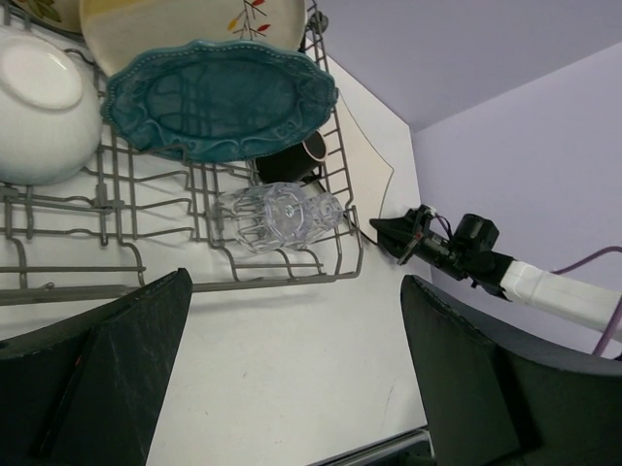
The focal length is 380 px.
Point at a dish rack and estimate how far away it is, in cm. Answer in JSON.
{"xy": [87, 237], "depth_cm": 33.5}
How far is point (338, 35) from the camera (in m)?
0.713
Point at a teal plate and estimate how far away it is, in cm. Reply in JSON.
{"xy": [224, 101], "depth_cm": 35.6}
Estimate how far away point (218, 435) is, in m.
0.386
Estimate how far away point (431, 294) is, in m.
0.117
